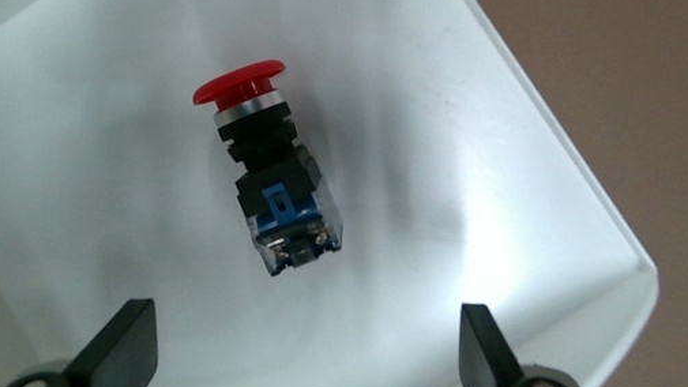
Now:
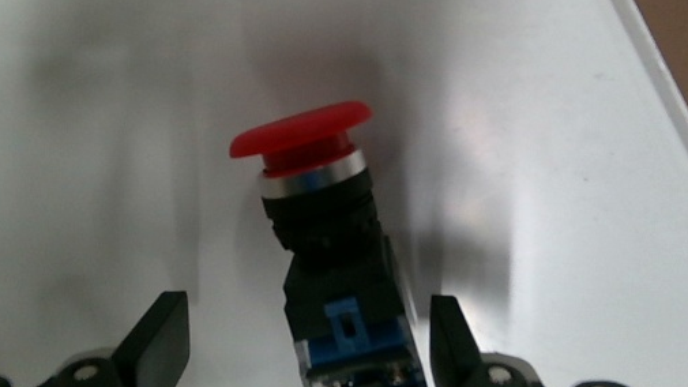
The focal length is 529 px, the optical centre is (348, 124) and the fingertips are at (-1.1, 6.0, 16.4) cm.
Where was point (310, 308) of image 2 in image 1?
[254, 194]
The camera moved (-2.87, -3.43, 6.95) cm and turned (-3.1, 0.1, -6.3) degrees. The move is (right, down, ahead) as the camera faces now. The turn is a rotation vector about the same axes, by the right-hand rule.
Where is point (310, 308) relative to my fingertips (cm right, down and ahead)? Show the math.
Match in image 1: (254, 194)
Lens distortion: small
Without the rotation = (254, 194) rotated by (3.1, -0.1, 6.3) degrees = (248, 154)
Shift in y = 154 - 308 = -154 px
Pixels from centre = 154 - 124 = 30 px
Depth = (focal length * move down - pixels from centre * move ahead) / shift = (529 * (-3.43) - 30 * 6.95) / (-154) = (-1814.47 - 208.5) / (-154) = -2022.97 / (-154) = 13.1 cm
Right of the camera = (x - centre x) * depth / focal length = (310 - 348) * 13.1 / 529 = -0.9 cm
Down from the camera = (y - centre y) * depth / focal length = (308 - 124) * 13.1 / 529 = 4.6 cm
Offset = (right, down, depth) - fingertips = (-0.9, 4.6, 13.1) - (-1.1, 6.0, 16.4) = (0.2, -1.4, -3.3) cm
Would closing now pinch that exact spot? maybe
